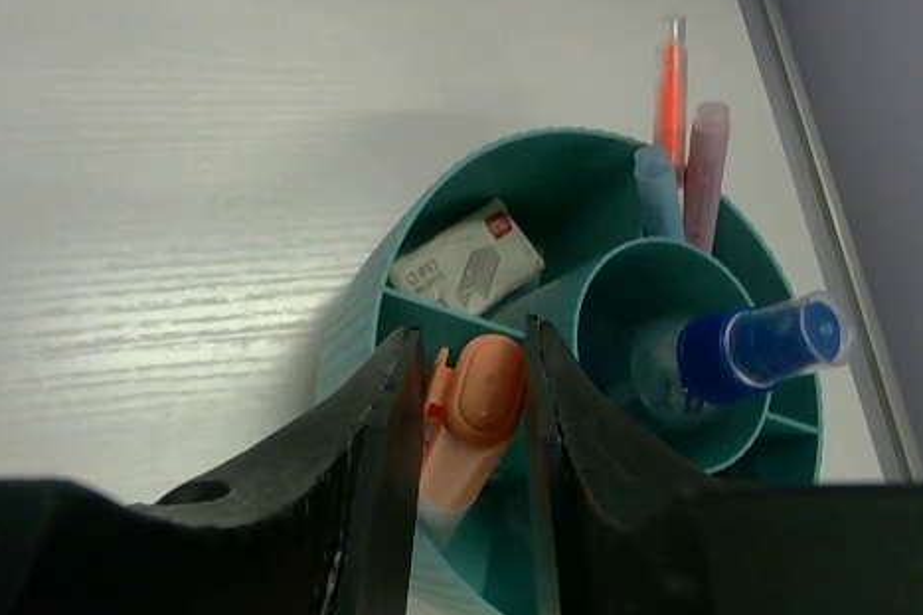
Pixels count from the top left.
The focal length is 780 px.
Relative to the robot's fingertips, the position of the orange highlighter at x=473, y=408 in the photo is lower.
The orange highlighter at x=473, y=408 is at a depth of 6in.
